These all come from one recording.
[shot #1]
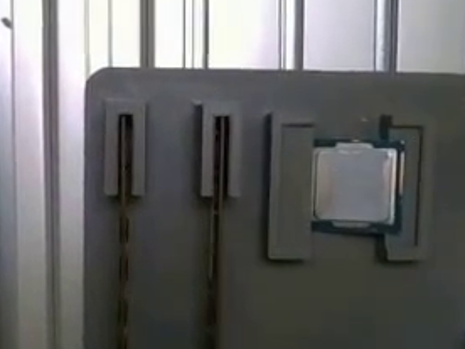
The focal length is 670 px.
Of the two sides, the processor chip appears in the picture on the right.
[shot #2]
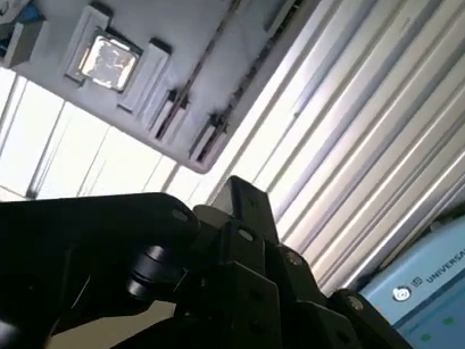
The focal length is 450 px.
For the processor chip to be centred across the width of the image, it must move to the right.
